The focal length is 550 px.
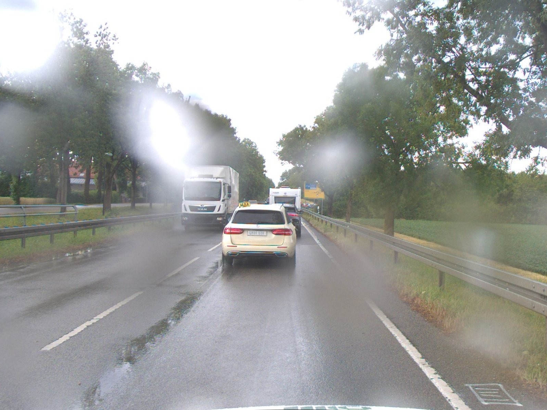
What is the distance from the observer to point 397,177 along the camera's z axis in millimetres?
27328

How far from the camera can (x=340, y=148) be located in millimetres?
29062

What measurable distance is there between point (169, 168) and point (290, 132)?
18.0 metres

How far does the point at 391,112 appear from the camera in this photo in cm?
2609

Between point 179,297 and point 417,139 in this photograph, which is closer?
point 179,297

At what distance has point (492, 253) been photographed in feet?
104

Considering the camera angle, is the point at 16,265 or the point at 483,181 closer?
the point at 16,265

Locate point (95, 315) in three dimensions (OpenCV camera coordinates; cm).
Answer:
(-237, 141, 749)

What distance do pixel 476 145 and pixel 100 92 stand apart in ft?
83.9

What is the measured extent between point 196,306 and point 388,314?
112 inches

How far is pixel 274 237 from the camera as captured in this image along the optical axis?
12.7m

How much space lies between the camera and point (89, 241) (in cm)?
1983

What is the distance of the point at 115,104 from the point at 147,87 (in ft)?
41.8

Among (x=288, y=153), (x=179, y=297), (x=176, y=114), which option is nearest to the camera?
(x=179, y=297)

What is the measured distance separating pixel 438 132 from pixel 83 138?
2405 centimetres

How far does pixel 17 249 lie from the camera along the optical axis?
1602 centimetres

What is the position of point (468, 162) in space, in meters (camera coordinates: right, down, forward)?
(9.85, -2.06, 27.44)

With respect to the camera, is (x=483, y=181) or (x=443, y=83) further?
(x=483, y=181)

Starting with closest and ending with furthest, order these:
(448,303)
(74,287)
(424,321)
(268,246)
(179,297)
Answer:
(424,321) < (448,303) < (179,297) < (74,287) < (268,246)

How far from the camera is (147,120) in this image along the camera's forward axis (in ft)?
157

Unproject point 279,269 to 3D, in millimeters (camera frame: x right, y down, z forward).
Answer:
(137, 1441, 12893)

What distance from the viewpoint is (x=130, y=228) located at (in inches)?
1115

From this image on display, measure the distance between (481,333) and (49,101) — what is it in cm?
3498
